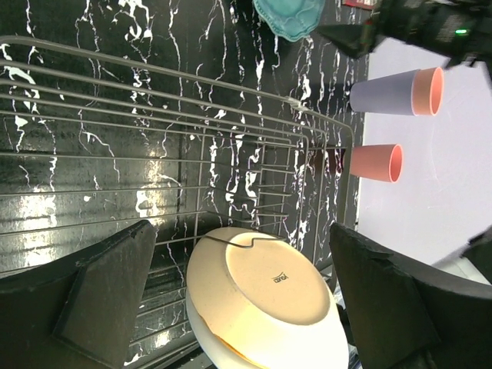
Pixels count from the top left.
**Question:** What's the along-axis gap between the gripper tips and the teal plate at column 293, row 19, in metres?
**Answer:** 0.40

**Question:** Could you tell me how far to the left or right the teal plate is from the fingers, in metres? Positive means right.
**Answer:** 0.07

